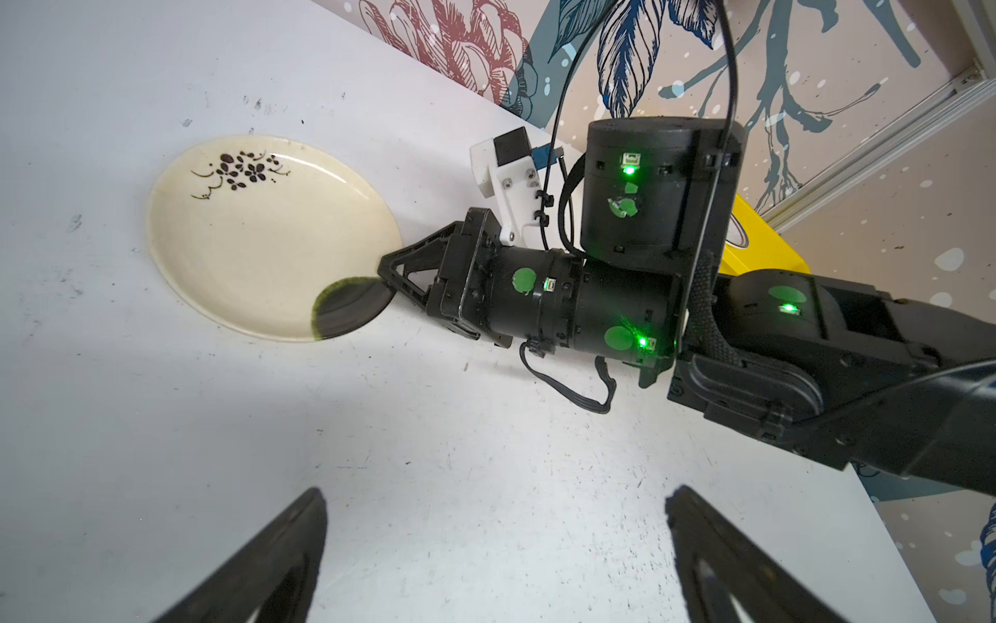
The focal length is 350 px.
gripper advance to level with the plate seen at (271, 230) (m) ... 0.189
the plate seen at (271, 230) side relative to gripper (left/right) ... left
